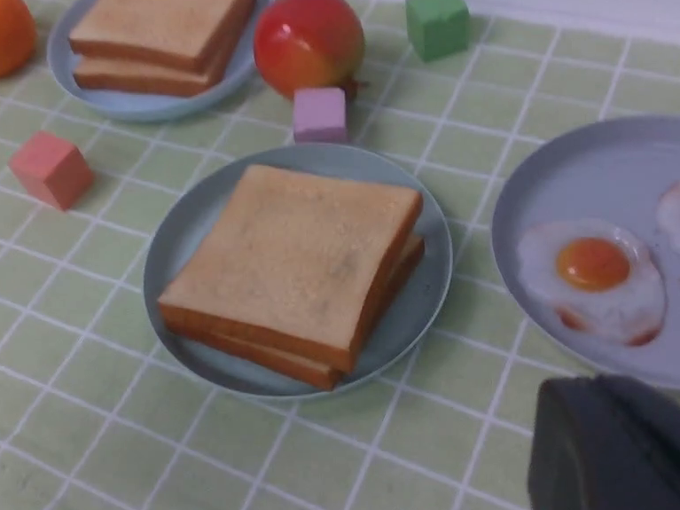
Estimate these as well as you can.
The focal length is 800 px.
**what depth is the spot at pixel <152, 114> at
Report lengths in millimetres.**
585 millimetres.

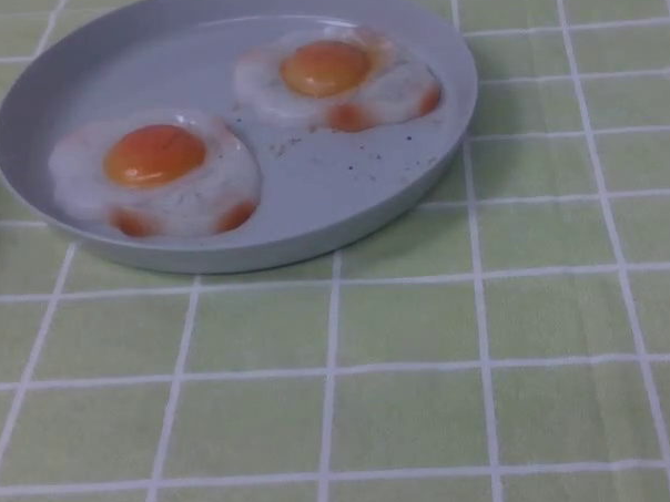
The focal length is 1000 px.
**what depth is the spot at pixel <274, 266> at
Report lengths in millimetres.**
342 millimetres.

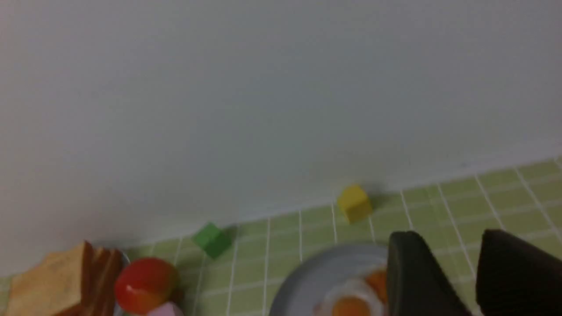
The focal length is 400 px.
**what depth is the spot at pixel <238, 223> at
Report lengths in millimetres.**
601 millimetres.

